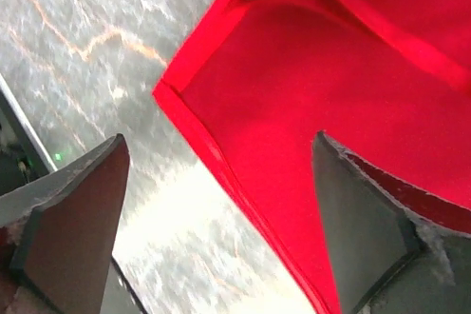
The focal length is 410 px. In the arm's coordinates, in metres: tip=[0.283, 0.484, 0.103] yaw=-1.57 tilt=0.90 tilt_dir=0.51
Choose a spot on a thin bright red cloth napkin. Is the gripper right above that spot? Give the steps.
Thin bright red cloth napkin: at (411, 29)
Going straight down, the gripper lands at: (308, 109)
Gap right in the picture ≈ 0.051 m
Gap up in the picture ≈ 0.043 m
Picture right, in the arm's axes = (cos(yaw), sin(yaw)) = (cos(-1.57), sin(-1.57)) = (0.001, -1.000)
Picture up, in the arm's axes = (-sin(yaw), cos(yaw)) = (1.000, 0.001)
Move = gap right × picture right + gap up × picture up = 0.051 × (0.001, -1.000) + 0.043 × (1.000, 0.001) = (0.043, -0.051) m
Goal = tip + move = (0.283, 0.484) + (0.043, -0.051) = (0.326, 0.433) m
Length of the move = √(0.043² + (-0.051)²) = 0.067 m
Lined up (within 0.02 m)? 0.067 ≥ 0.02, so no
